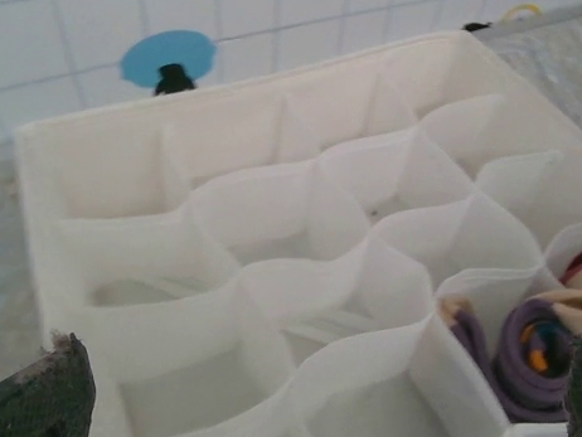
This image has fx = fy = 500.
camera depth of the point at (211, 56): 48 centimeters
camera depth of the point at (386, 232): 29 centimeters
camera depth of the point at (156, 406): 29 centimeters
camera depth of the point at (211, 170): 35 centimeters
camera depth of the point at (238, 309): 27 centimeters
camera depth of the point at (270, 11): 47 centimeters
